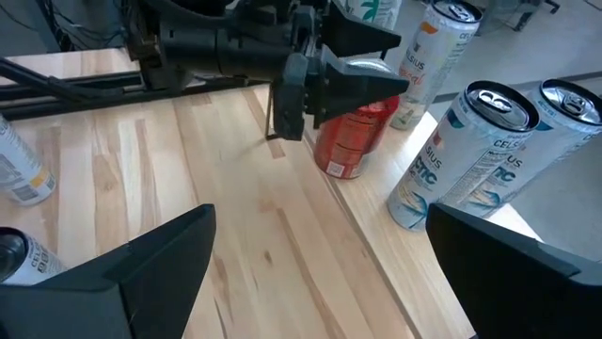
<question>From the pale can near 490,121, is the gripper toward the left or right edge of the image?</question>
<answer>left</answer>
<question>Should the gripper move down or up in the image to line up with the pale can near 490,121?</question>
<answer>up</answer>
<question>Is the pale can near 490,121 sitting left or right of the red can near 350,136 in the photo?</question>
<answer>right</answer>
